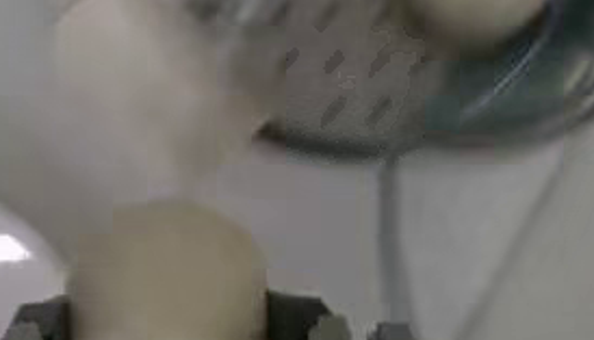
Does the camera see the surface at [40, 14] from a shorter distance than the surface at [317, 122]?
no
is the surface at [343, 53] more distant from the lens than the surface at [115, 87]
yes
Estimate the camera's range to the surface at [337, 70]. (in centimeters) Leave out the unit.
35.3
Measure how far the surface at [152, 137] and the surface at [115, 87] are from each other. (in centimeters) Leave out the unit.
2.4
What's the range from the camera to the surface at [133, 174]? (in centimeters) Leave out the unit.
45.6
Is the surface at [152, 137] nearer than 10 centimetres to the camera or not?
no
